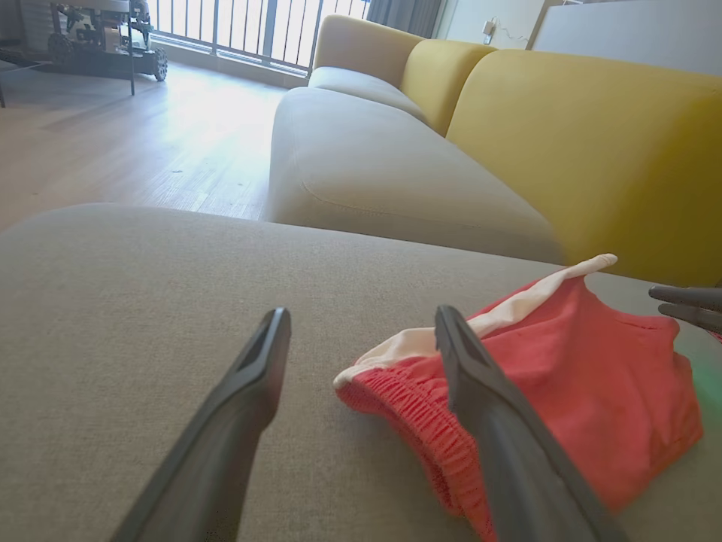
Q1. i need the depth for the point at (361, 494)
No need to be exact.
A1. ~175 mm

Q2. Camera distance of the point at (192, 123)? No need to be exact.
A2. ~1956 mm

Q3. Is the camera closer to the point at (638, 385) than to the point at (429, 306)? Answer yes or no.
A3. yes

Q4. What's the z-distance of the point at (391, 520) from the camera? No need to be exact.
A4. ~169 mm

